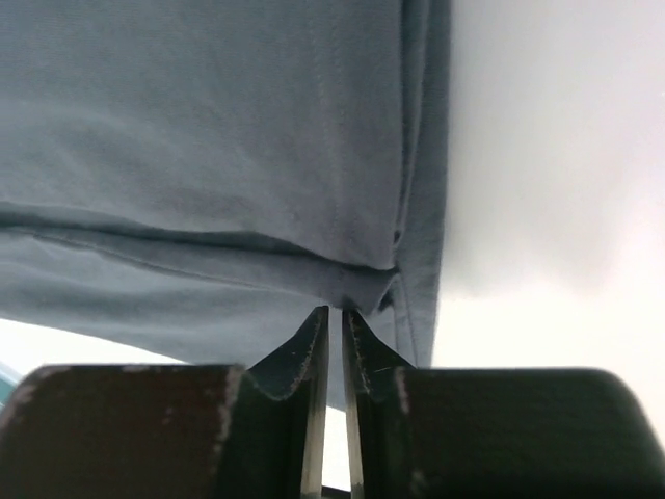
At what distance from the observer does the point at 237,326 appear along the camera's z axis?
0.21 meters

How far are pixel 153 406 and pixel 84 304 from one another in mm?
258

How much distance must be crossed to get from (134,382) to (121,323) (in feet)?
0.78

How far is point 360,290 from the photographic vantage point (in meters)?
0.15

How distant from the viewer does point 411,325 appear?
16.5 centimetres

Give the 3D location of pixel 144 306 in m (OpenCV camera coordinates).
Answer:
(-0.105, 0.028, 0.225)

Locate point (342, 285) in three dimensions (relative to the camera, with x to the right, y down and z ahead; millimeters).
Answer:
(3, 11, 151)

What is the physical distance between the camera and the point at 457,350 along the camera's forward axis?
0.19 m

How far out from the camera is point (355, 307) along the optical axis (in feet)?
0.50

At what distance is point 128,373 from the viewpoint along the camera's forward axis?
4.0 cm

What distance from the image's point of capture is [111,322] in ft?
0.83

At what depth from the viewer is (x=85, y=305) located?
255 mm

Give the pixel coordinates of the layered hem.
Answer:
(208, 135)
